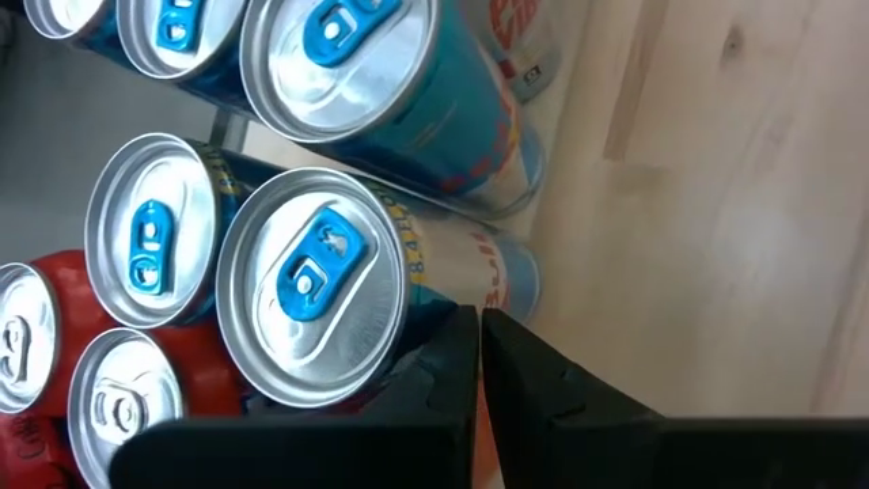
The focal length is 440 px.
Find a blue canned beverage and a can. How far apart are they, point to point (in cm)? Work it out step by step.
Blue canned beverage: pixel (179, 34), depth ~ 11.6 cm
Can: pixel (350, 262), depth ~ 9.1 cm
Difference across the image ~ 7.9 cm
Depth difference = 11.6 - 9.1 = 2.5 cm
Straight-line distance = sqrt(difference across the image**2 + depth difference**2) = sqrt(7.9**2 + 2.5**2) = 8.3 cm
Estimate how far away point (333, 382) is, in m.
0.09
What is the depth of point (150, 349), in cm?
13.3
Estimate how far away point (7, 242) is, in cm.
201.2
